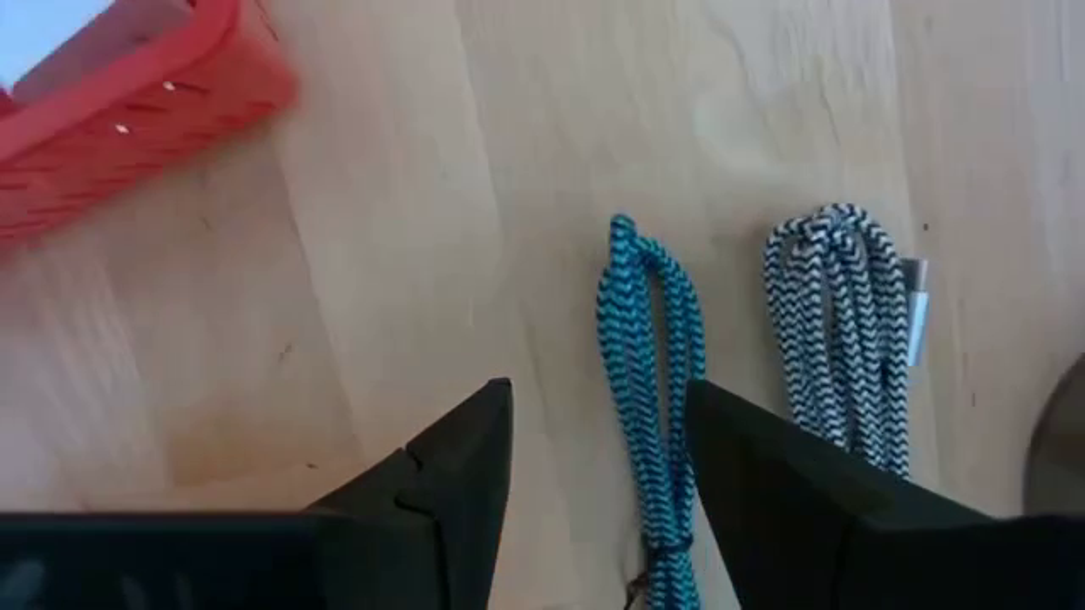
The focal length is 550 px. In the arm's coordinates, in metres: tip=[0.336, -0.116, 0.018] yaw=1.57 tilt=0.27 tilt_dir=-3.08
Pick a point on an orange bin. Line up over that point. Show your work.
Orange bin: at (205, 78)
Spot straight below the gripper: (587, 375)
Gap right in the picture ≈ -0.064 m
Gap up in the picture ≈ 0.057 m
Picture right, in the arm's axes = (cos(yaw), sin(yaw)) = (cos(1.57), sin(1.57)) = (0.001, 1.000)
Picture up, in the arm's axes = (-sin(yaw), cos(yaw)) = (-1.000, 0.001)
Move = gap right · picture right + gap up · picture up = -0.064 · (0.001, 1.000) + 0.057 · (-1.000, 0.001) = (-0.057, -0.064) m
Target = tip + move = (0.336, -0.116) + (-0.057, -0.064) = (0.279, -0.180) m
Distance to move = √((-0.057)² + (-0.064)²) = 0.086 m
Already lined up (within 0.02 m)? 0.086 ≥ 0.02, so no
